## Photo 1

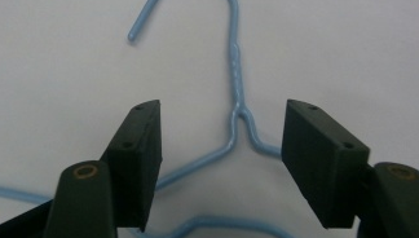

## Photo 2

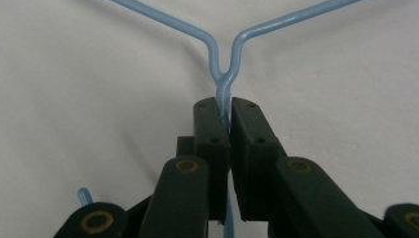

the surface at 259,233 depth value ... 138 mm
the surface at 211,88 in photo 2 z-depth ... 139 mm
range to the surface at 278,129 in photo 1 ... 139 mm
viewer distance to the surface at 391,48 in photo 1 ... 144 mm
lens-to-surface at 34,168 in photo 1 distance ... 141 mm
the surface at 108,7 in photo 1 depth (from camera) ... 155 mm
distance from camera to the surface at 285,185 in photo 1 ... 135 mm
